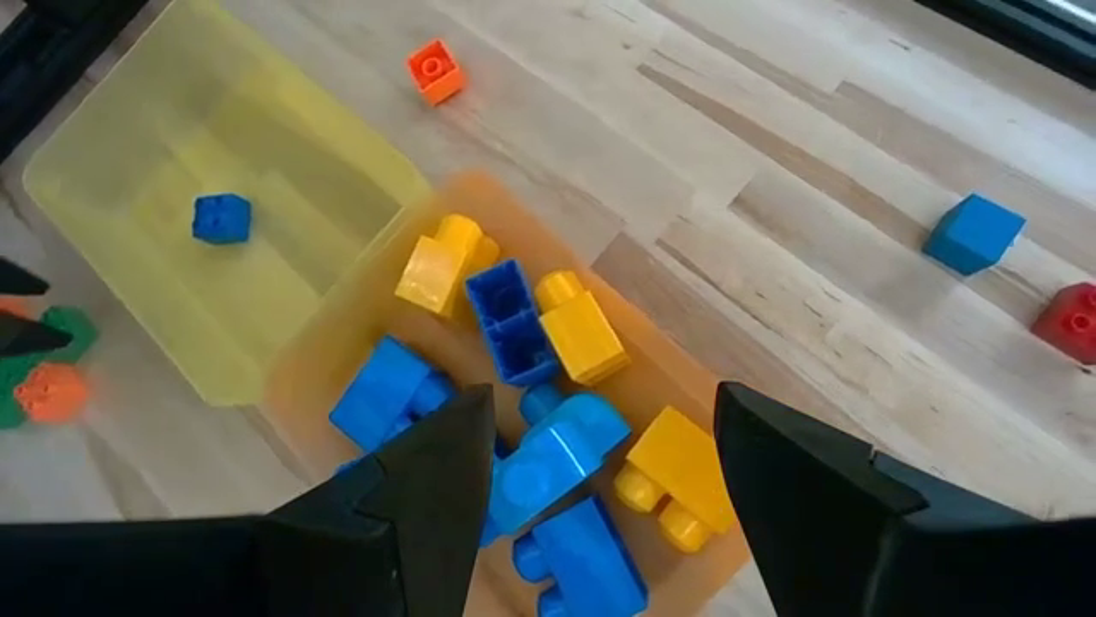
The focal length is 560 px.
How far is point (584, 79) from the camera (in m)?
0.395
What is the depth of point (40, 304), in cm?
44.8
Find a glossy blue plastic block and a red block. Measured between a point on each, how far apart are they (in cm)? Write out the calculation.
Glossy blue plastic block: pixel (398, 391), depth ~ 33.9 cm
Red block: pixel (1064, 326), depth ~ 29.5 cm
Gap in the image plane ~ 37.0 cm
Depth gap = 33.9 - 29.5 = 4.4 cm
Straight-line distance = sqrt(gap in the image plane**2 + depth gap**2) = sqrt(37.0**2 + 4.4**2) = 37.3 cm
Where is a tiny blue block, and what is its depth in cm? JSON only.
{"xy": [976, 232], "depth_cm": 29.8}
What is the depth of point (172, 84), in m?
0.427
